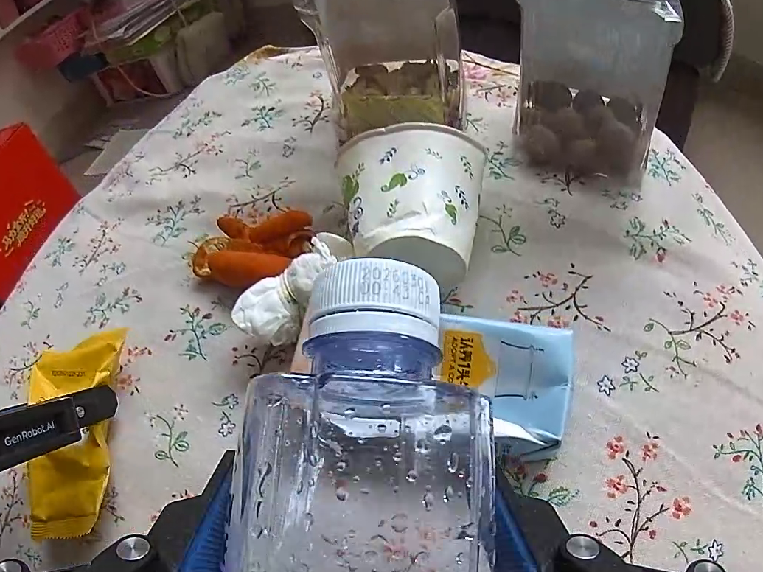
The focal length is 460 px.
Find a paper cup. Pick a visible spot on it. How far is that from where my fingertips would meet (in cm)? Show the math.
Where the fingertips would meet: pixel (365, 474), depth: about 12.9 cm
Paper cup: pixel (411, 180), depth: about 20.7 cm
Forward = object depth - fingertip depth = 20.7 - 12.9 = 7.8 cm
Right of the fingertips: about 2.3 cm
Down from the fingertips: about -11.7 cm
Total distance = sqrt(forward^2 + right^2 + down^2) = sqrt(7.8^2 + 2.3^2 + (-11.7)^2) = 14.2 cm
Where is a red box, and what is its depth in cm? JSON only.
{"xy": [1, 197], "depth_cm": 55.5}
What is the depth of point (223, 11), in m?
0.98
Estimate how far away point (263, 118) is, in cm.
35.2
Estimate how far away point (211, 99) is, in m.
0.39
